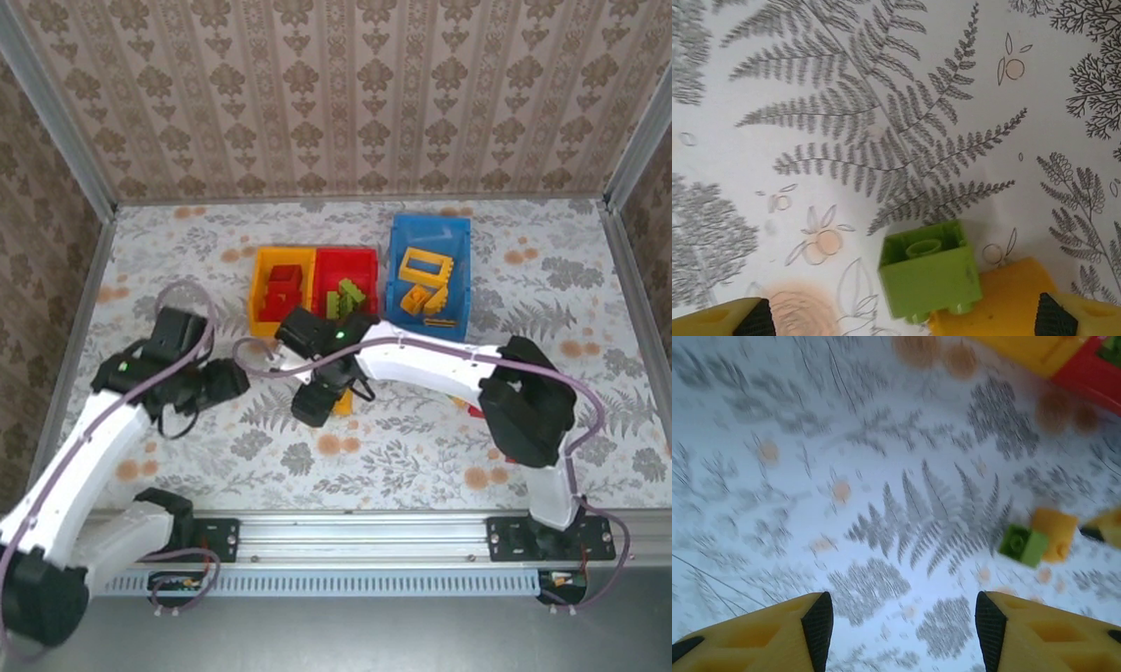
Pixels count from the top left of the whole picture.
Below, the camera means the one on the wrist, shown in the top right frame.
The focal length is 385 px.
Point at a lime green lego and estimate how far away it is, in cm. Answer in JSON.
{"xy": [928, 272], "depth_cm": 12.5}
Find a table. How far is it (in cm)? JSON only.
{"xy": [730, 80], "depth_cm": 14.8}
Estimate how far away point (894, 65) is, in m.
0.146
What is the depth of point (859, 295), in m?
0.160
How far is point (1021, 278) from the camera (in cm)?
14.2
